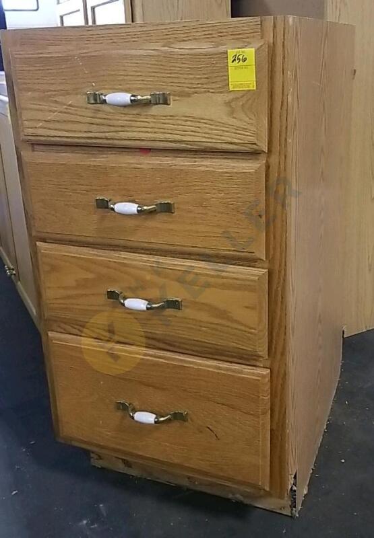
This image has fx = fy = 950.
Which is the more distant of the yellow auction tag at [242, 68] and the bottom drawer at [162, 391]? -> the bottom drawer
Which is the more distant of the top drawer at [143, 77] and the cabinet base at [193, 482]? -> the cabinet base
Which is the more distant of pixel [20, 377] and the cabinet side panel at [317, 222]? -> pixel [20, 377]
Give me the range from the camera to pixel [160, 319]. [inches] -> 61.0 inches
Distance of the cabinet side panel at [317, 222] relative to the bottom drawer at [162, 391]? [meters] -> 0.395 meters
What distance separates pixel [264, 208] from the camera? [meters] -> 1.427 meters
